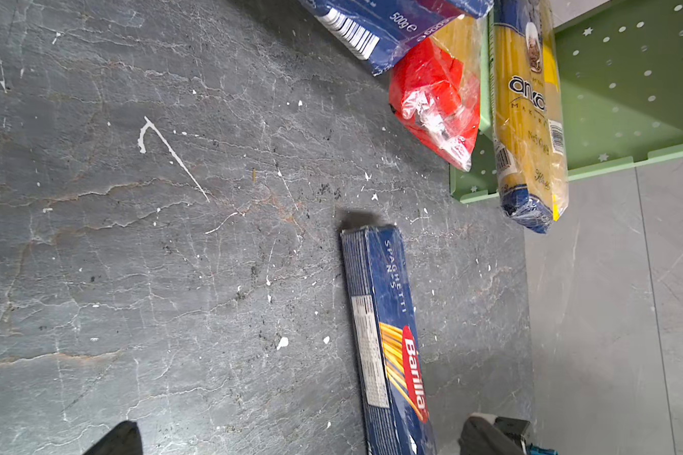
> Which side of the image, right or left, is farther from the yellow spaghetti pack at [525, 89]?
left
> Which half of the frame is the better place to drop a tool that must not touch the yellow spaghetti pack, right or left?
left
